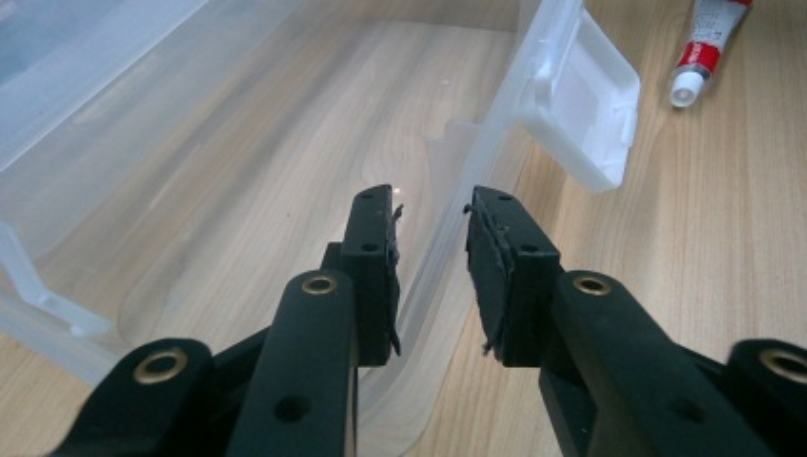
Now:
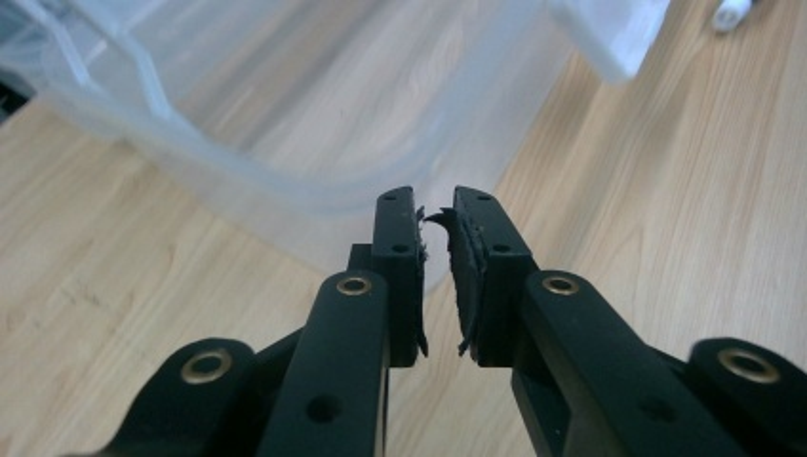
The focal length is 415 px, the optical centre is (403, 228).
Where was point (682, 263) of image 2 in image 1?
hidden
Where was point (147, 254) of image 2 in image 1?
[47, 420]
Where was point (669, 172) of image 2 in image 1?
[658, 269]
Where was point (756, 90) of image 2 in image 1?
[726, 169]
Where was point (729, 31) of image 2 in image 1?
[687, 107]
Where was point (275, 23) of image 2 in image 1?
[208, 111]
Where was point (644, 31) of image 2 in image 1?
[618, 129]
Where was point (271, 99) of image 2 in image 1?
[206, 202]
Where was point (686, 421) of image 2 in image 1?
on the gripper
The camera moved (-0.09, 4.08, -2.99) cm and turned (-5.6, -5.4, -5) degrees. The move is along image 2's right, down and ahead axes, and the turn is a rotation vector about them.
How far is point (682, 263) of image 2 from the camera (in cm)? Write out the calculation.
Same point in image 1: hidden, so can't triangulate
Depth ~ 18.6 cm
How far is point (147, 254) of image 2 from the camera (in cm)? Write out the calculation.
Same point in image 1: (47, 420)
Lens distortion: small
With the camera's turn undone = (47, 420) rotated by (5.6, 5.4, 5) degrees = (109, 335)
Shift in y = 335 - 254 = 81 px
Pixels from centre = 335 - 228 = 107 px
Depth = (focal length * move down - pixels from centre * move ahead) / shift = (415 * 4.08 - 107 * (-2.99)) / 81 = (1693.2 - (-319.93)) / 81 = 2013.13 / 81 = 24.9 cm
